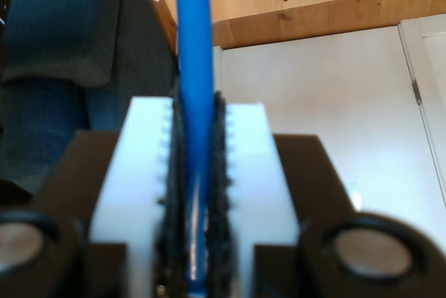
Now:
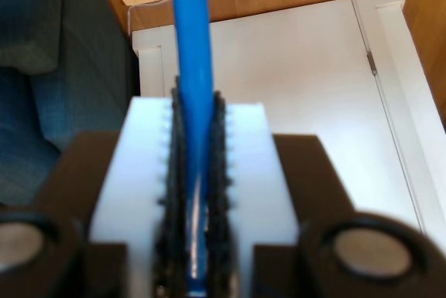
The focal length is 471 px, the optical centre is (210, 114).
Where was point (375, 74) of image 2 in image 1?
[419, 103]
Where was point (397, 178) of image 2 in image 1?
[439, 209]
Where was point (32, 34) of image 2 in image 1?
[90, 50]
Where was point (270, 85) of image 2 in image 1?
[312, 109]
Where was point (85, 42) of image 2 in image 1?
[136, 59]
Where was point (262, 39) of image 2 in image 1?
[306, 64]
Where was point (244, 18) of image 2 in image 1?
[288, 42]
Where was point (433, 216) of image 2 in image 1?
out of view
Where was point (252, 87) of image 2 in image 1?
[294, 110]
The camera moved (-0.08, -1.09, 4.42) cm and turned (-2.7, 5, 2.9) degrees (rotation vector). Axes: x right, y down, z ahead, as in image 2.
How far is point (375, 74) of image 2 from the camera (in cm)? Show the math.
Match in image 1: (419, 103)
Lens distortion: small
Without the rotation = (419, 103) rotated by (2.7, -5, -2.9) degrees = (371, 72)
Shift in x = 371 − 375 = -4 px, too small to triangulate
Depth by eye ≈ 182.4 cm
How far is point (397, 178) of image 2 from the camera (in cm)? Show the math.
Match in image 1: (439, 209)
Lens distortion: small
Without the rotation = (439, 209) rotated by (2.7, -5, -2.9) degrees = (392, 173)
Shift in x = 392 − 397 = -5 px, too small to triangulate
Depth by eye ≈ 162.4 cm
